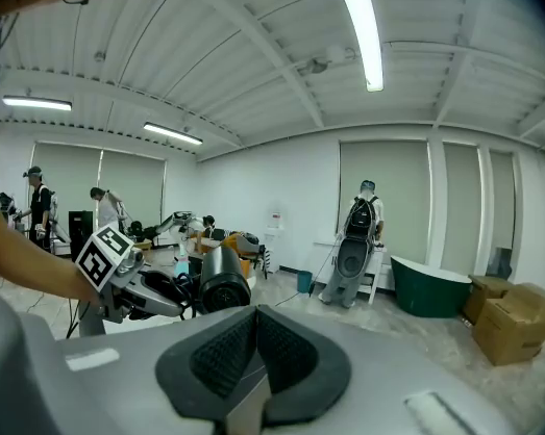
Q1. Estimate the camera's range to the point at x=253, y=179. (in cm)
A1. 364

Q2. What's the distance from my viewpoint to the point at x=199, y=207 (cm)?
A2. 462

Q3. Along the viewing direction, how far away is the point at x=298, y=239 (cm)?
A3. 311

